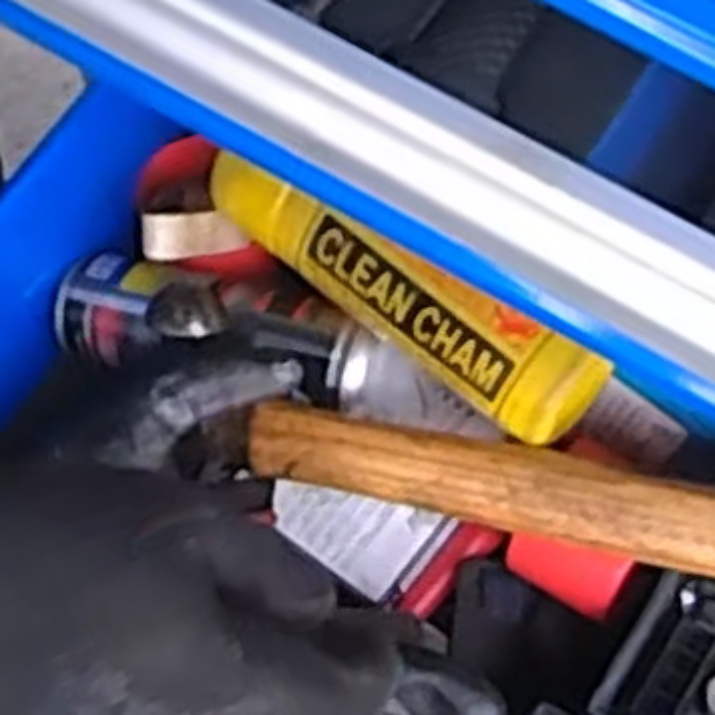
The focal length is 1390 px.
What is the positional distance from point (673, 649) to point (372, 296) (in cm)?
18.4

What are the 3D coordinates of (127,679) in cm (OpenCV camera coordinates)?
(-5.7, 8.0, 34.1)

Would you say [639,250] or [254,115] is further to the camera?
[254,115]

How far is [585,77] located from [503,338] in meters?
0.144

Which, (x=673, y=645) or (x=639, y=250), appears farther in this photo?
(x=673, y=645)

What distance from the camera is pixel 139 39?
1.239 feet

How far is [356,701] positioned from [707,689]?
0.699 feet

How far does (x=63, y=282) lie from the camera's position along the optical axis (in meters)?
0.624

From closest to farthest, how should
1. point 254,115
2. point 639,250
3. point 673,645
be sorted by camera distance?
point 639,250, point 254,115, point 673,645

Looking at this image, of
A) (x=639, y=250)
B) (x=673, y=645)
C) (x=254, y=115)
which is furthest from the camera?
(x=673, y=645)

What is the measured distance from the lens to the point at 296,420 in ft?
1.838

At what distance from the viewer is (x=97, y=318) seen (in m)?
0.612

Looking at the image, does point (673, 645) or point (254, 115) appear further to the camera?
point (673, 645)

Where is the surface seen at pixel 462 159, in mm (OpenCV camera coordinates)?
(26, -49, 349)

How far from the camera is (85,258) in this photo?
0.626 meters

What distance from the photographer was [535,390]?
1.696ft

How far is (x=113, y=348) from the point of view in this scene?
24.20 inches

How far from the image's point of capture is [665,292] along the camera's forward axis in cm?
33.4

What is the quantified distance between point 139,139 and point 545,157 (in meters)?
0.323

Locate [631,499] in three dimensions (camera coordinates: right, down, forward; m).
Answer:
(0.102, 0.052, 0.509)

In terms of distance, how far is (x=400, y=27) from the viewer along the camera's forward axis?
40.5 centimetres

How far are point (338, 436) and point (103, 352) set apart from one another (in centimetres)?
12.6

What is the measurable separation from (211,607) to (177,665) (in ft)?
0.057
